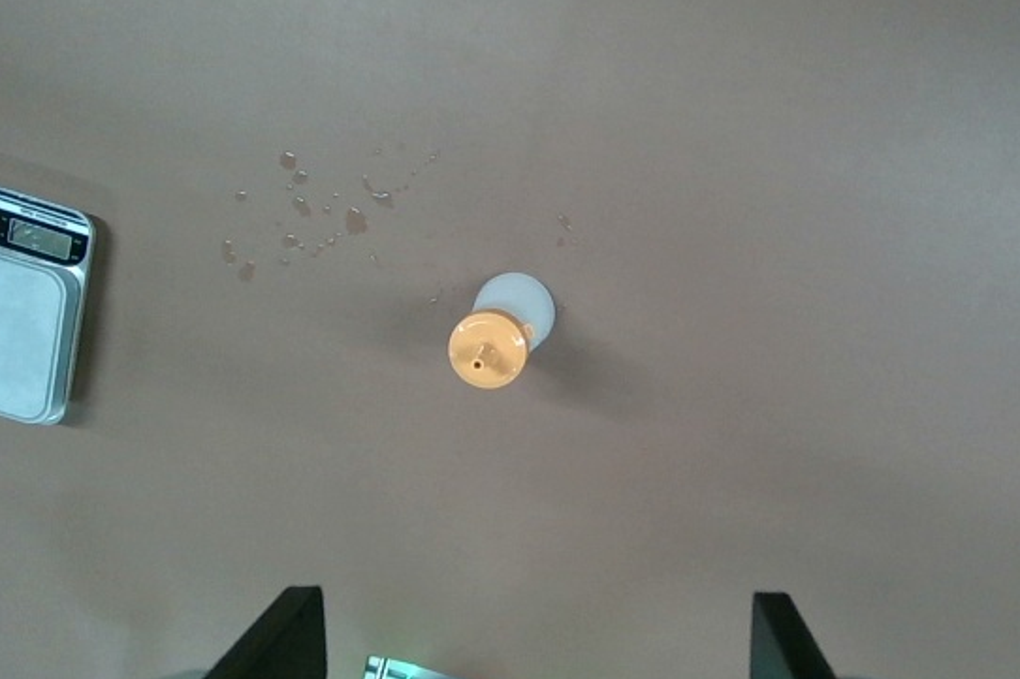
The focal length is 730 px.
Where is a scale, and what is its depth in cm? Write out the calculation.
Position in the image: (36, 239)
Edge pixels: (39, 200), (39, 422)
Apparent span = 422 - 200 = 222 px
Actual span ≈ 19.8 cm
Distance = focal length · actual span / apparent span = 730 · 19.8 / 222 = 65.1 cm
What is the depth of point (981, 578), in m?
0.681
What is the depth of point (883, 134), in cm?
60.5
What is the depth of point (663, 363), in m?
0.653
